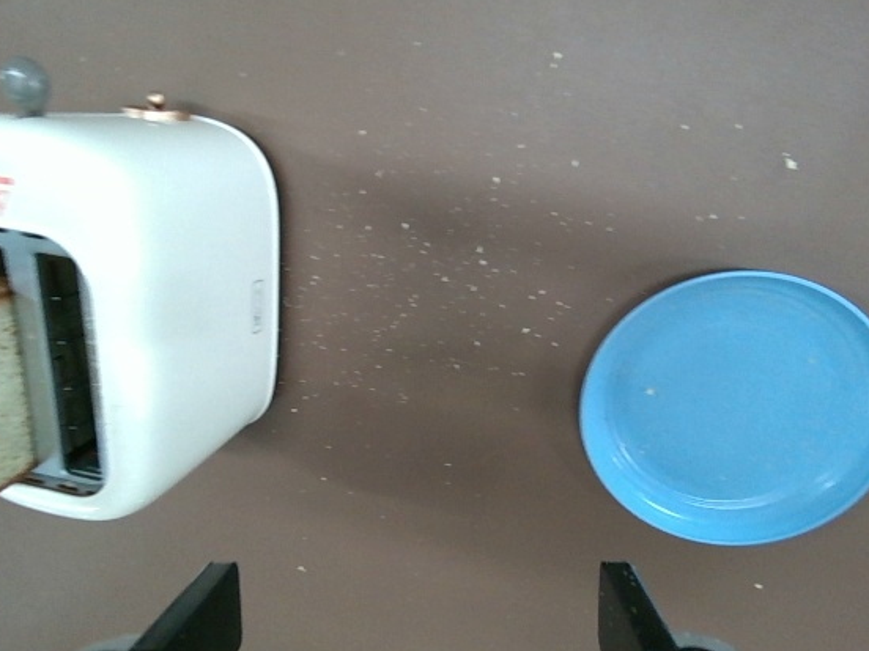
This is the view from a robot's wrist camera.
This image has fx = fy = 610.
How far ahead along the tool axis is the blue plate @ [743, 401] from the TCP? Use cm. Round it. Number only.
25
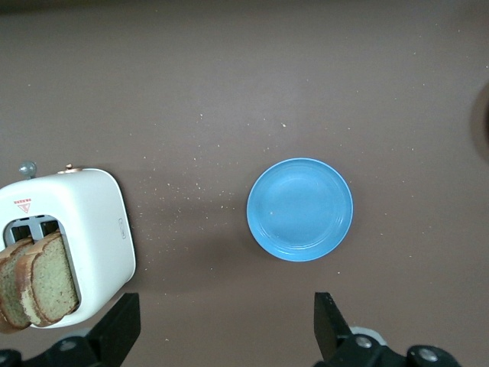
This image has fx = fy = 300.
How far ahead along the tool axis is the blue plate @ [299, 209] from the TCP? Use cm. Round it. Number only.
40
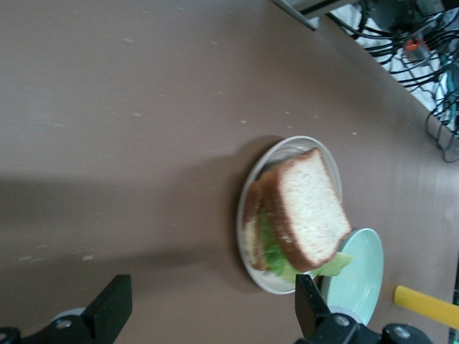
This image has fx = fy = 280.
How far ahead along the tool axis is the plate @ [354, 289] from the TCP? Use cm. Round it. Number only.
33
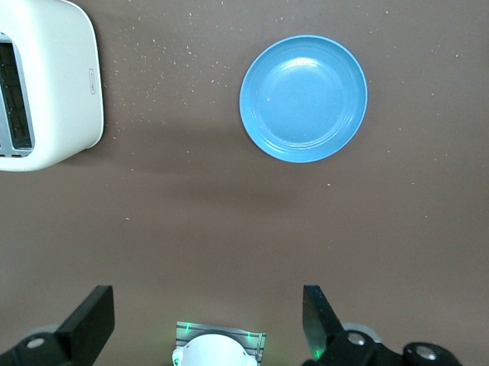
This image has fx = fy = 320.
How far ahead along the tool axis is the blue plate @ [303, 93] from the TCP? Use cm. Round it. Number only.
37
